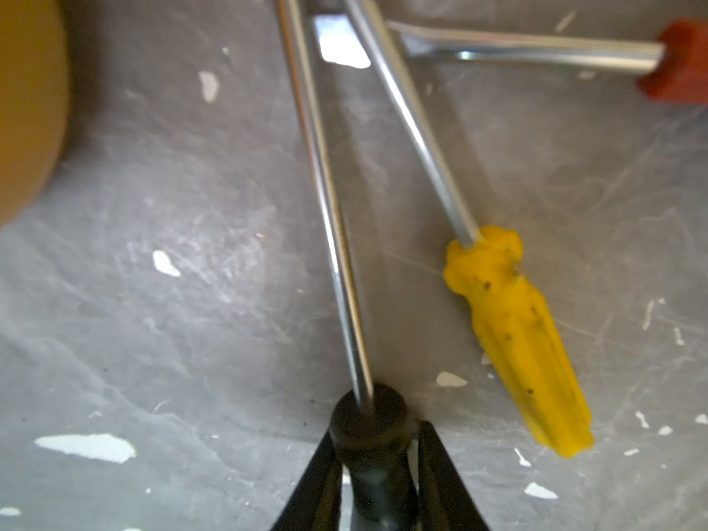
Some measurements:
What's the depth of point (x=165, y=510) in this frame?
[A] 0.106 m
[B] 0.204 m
A
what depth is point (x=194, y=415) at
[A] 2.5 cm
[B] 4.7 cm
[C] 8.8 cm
C
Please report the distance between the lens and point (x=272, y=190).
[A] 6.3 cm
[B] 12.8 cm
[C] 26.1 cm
A
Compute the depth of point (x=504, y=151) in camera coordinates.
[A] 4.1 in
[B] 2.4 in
B
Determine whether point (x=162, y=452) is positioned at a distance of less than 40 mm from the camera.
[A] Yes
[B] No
B
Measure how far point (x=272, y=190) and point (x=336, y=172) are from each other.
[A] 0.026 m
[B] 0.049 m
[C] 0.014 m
C
